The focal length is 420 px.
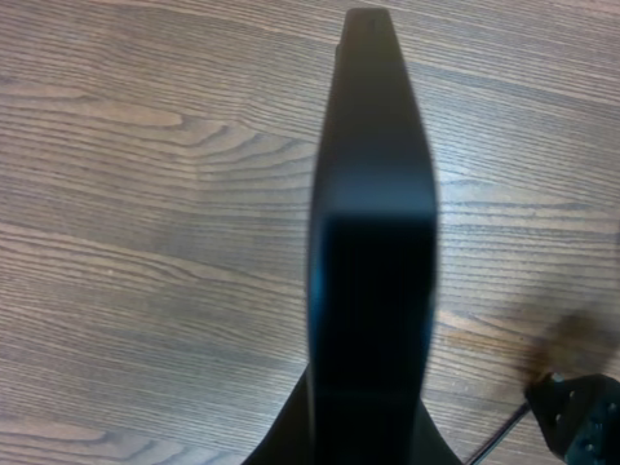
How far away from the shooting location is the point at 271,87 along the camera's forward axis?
0.37 meters

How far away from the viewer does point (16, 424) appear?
37.8cm

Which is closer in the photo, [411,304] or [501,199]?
[411,304]

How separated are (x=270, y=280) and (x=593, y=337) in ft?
0.99

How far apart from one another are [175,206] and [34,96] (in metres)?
0.15

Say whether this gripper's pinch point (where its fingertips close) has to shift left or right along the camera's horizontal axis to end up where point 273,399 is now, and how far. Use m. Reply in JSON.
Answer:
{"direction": "left", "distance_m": 0.037}

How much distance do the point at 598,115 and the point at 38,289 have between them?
52.2cm

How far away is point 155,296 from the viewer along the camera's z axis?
0.37 meters

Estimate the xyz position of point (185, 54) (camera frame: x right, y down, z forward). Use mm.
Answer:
(-107, -154, 370)

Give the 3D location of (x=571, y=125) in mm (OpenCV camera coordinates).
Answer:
(238, -97, 365)

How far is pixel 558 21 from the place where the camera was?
0.36 m

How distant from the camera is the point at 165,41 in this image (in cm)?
37.0

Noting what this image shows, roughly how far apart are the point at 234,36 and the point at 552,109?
0.29 m

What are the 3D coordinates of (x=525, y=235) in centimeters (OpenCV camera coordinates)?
(19.5, 0.3, 36.7)

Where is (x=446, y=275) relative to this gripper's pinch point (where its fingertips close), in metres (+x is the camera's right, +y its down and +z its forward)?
(0.117, 0.005, 0.274)

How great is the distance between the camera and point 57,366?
0.38 meters

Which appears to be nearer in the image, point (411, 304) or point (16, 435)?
point (411, 304)

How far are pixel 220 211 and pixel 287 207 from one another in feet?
0.19

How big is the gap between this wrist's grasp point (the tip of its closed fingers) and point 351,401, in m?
0.05

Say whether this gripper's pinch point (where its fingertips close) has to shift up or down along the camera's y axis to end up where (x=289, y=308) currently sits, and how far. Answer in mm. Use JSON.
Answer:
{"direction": "down", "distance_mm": 33}

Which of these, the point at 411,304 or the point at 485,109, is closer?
the point at 411,304

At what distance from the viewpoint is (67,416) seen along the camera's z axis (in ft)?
1.24

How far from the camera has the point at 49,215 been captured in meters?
0.37

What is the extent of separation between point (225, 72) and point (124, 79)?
0.09m

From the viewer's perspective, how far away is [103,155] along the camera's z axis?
37.2 centimetres
